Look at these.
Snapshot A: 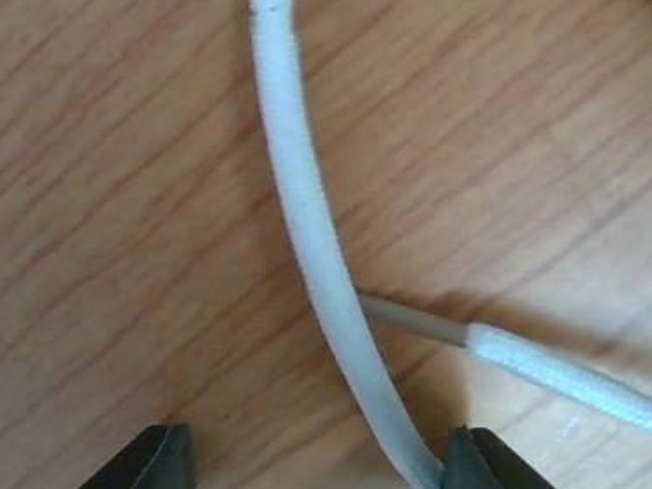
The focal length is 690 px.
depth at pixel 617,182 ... 0.090 m
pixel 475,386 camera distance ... 0.097 m
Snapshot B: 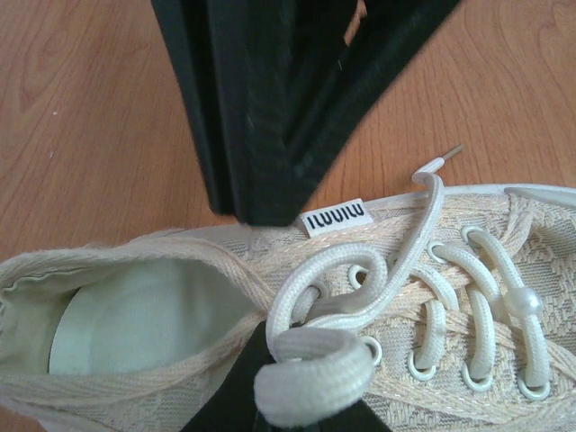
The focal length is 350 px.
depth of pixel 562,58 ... 0.216 m
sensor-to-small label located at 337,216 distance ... 0.114 m
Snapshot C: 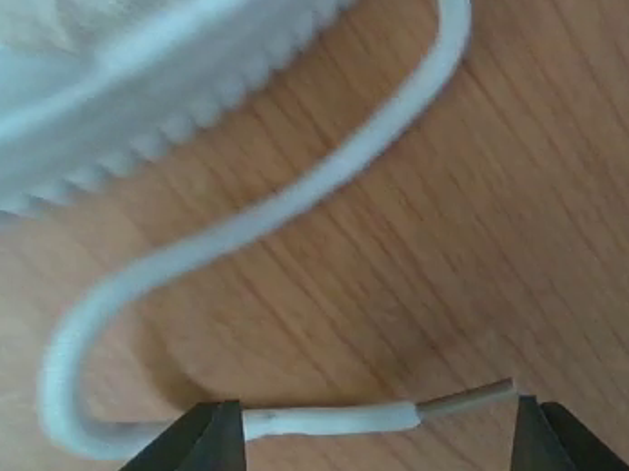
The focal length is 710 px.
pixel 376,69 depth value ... 0.129 m
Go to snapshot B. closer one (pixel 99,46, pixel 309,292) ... pixel 309,292
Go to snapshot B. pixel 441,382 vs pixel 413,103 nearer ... pixel 441,382
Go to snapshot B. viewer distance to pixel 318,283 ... 0.092 m
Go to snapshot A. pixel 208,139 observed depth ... 0.086 m
